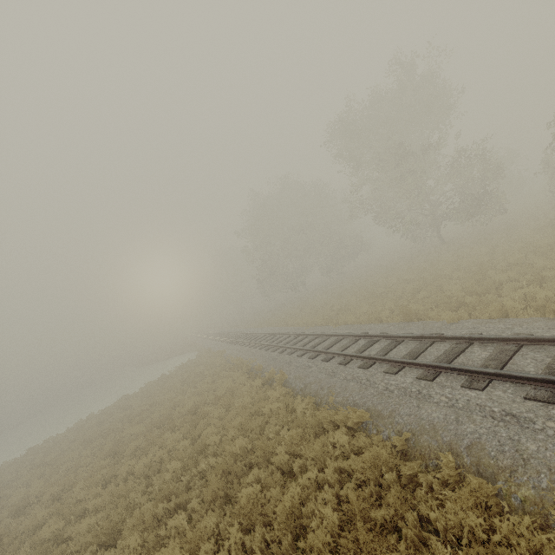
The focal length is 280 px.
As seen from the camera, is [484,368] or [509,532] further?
[484,368]

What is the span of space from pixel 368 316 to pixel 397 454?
982 cm

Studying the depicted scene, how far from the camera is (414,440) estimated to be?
233 inches

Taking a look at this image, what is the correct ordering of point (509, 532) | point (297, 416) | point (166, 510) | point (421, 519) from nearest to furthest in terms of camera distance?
point (509, 532) → point (421, 519) → point (166, 510) → point (297, 416)

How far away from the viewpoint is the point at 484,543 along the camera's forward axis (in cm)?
404

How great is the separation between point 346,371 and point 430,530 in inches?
215

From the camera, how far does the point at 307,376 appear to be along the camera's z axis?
11.4 meters

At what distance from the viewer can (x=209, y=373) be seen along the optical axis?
20.9 meters

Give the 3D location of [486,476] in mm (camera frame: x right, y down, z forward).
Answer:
(3452, 3281, 4574)

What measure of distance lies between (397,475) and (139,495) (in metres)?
8.20

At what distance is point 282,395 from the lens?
11133 millimetres

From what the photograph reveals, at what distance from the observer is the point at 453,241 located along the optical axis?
26375 mm

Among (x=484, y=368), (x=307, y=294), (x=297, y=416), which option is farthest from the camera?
(x=307, y=294)

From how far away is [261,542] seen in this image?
18.1ft

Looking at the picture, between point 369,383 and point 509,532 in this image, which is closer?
point 509,532

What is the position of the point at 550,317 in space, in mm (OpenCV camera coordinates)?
(7536, 1114, 7668)

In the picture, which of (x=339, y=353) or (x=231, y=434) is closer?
(x=231, y=434)

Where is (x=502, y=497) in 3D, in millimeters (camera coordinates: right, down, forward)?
(3459, 3379, 4266)

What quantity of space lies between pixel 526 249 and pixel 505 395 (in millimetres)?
12293
